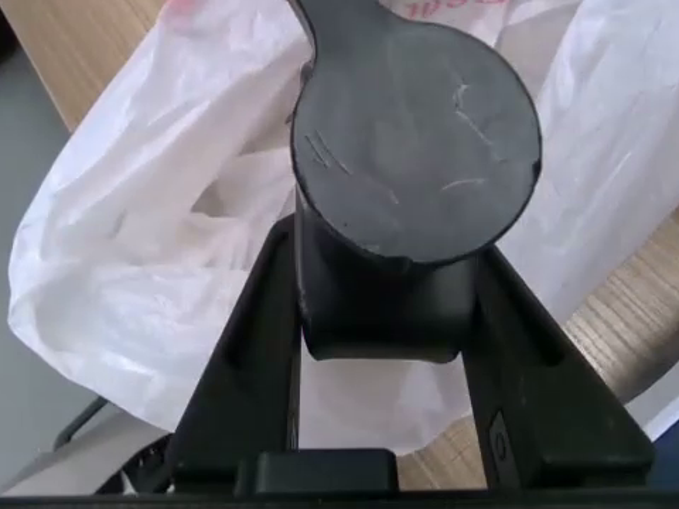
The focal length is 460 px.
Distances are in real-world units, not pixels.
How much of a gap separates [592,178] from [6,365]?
4.151 ft

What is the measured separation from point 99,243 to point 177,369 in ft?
0.15

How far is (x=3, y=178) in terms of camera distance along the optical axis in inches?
49.39

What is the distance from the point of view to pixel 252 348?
8.5cm

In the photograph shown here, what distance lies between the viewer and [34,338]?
4.79 inches

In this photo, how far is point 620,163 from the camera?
0.11 metres

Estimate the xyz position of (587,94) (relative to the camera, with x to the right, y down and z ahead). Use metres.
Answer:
(0.065, -0.042, 0.122)

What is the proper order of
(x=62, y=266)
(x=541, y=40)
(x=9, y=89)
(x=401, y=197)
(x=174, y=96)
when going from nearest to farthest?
(x=401, y=197)
(x=62, y=266)
(x=174, y=96)
(x=541, y=40)
(x=9, y=89)

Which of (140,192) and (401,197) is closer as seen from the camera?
(401,197)

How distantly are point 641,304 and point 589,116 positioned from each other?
0.09 meters

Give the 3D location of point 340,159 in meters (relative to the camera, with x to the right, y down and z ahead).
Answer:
(0.000, -0.014, 0.066)

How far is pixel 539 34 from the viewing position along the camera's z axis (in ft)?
0.70

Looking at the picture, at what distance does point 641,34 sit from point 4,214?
1453mm

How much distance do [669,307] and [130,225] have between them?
0.614 feet

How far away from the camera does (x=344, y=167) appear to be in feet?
0.22

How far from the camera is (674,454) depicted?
0.10 m

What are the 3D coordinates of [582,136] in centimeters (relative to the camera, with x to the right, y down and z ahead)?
(6.1, -3.0, 11.8)

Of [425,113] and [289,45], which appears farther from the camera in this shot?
[289,45]

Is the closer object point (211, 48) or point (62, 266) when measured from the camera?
point (62, 266)

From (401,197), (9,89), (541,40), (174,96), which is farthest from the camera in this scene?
(9,89)

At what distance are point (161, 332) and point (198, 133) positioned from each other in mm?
70

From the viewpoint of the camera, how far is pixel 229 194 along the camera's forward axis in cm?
18.2

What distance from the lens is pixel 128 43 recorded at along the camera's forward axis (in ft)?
0.91
